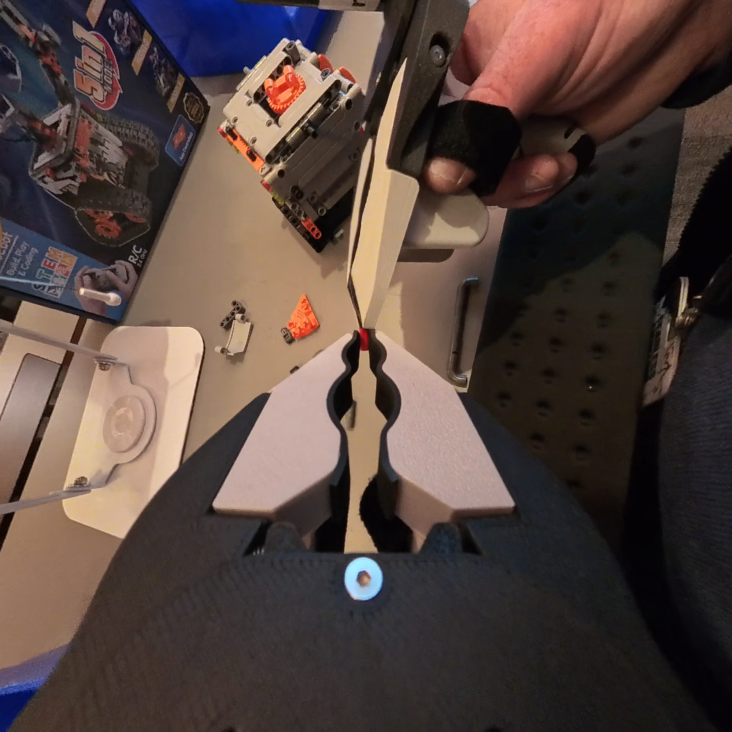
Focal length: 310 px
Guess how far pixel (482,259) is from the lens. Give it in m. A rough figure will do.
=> 0.25 m
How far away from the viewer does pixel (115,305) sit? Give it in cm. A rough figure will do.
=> 38 cm
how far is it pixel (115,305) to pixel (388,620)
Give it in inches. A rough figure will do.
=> 19 in
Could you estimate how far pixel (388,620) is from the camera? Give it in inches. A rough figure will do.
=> 2 in
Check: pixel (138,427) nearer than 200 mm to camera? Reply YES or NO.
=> NO
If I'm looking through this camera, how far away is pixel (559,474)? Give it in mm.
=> 191 mm
